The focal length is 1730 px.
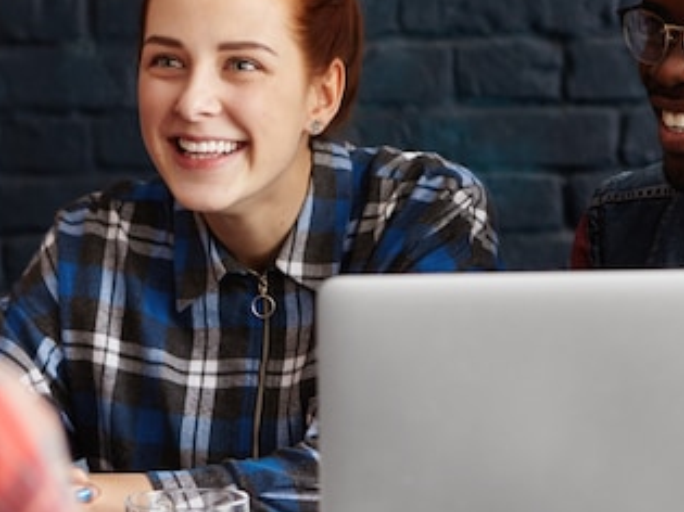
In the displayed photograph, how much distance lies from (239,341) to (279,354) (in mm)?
50

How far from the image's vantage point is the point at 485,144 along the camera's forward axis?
2.54 meters

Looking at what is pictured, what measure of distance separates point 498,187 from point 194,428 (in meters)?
0.72

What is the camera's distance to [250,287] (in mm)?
2086

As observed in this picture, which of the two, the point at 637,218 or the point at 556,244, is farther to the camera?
the point at 556,244

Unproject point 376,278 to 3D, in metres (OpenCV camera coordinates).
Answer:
(0.02, 0.02, 1.16)

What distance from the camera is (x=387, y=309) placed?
1148 mm

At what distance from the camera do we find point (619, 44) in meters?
2.50

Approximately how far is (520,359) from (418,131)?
1.43 m

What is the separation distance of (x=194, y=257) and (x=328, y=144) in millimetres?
237

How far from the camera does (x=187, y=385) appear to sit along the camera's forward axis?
2.05m

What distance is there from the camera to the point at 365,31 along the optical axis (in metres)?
2.54

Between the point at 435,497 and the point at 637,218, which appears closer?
the point at 435,497

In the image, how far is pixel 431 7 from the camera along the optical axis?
253 centimetres

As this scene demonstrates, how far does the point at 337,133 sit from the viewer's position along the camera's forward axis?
2.27 meters

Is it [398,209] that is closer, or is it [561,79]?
[398,209]

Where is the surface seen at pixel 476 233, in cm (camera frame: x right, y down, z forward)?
(16, -3, 207)

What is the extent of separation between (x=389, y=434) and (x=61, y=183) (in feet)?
5.11

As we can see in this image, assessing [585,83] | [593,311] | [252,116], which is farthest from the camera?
[585,83]

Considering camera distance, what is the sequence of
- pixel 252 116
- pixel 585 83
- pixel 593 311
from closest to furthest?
pixel 593 311
pixel 252 116
pixel 585 83

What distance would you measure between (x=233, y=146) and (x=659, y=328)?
3.30 ft

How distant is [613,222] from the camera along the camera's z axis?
212 cm

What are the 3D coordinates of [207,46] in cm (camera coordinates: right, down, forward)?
(-16, -25, 206)
